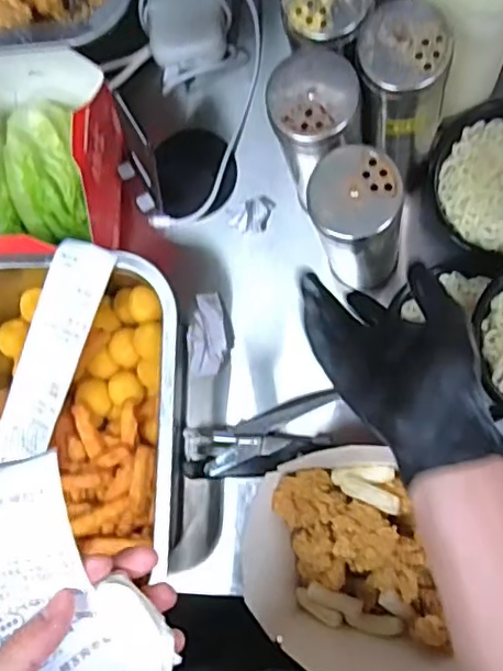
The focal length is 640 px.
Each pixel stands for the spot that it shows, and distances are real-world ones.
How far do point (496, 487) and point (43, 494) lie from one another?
0.239m

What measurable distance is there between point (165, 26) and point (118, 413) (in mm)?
377

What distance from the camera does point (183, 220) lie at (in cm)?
65.0

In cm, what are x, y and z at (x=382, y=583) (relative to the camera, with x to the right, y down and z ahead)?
(10.7, 20.2, 51.3)

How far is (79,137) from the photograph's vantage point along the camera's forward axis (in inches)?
20.92

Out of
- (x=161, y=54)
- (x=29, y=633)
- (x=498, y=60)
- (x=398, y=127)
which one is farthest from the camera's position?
(x=161, y=54)

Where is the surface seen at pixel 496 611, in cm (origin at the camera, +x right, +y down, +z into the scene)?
(13.2, 14.9, 33.7)

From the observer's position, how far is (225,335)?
0.632 meters

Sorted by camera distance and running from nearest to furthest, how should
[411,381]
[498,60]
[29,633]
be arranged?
[29,633], [411,381], [498,60]

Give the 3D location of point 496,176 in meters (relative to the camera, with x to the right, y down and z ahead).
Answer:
(0.214, -0.139, 0.557)

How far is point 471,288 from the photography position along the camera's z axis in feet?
1.831

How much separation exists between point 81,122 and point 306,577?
1.425 feet

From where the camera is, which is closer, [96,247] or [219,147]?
[96,247]

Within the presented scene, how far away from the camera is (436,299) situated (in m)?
0.410

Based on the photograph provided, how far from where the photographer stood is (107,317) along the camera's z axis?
61.2 centimetres

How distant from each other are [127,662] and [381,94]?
0.392 metres

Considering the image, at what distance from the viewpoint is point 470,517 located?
1.148 feet

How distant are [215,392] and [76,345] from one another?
19.2 cm

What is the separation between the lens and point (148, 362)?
58.0cm

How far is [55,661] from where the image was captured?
0.325 m

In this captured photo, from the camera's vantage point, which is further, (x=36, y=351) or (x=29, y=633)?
(x=36, y=351)

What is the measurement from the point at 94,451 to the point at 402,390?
12.78 inches
